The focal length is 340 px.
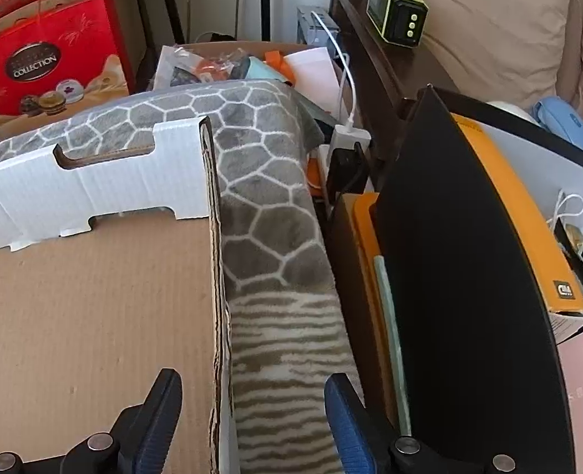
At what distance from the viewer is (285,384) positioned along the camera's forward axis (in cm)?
14.2

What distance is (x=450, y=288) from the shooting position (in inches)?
6.14

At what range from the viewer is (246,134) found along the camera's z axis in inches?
9.58

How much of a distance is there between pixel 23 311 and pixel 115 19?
0.546m

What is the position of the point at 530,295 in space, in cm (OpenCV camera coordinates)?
(8.7, 1.7, 10.1)

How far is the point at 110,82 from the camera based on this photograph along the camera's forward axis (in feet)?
1.747

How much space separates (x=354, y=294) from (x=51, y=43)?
620mm

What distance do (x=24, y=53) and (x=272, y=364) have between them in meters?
0.655

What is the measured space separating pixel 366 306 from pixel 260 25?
92.2 cm

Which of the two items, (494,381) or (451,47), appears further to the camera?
(451,47)

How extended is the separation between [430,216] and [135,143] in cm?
20.9

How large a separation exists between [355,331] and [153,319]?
0.151 meters

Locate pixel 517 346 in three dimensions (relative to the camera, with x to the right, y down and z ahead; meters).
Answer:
(0.086, 0.036, 0.103)

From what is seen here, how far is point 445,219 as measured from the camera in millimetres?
164

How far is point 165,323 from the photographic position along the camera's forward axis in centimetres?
15.0

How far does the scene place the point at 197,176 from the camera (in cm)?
15.9

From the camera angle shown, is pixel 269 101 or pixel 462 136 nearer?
pixel 462 136

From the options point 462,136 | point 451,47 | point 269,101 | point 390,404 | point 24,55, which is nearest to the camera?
point 462,136

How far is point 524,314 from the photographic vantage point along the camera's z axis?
10.2 cm

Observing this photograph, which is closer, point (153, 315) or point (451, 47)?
point (153, 315)

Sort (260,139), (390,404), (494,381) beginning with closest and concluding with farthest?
(494,381) → (390,404) → (260,139)

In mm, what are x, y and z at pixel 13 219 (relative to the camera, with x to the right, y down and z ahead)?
(-162, -18, 153)

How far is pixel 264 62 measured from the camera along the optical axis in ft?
2.036
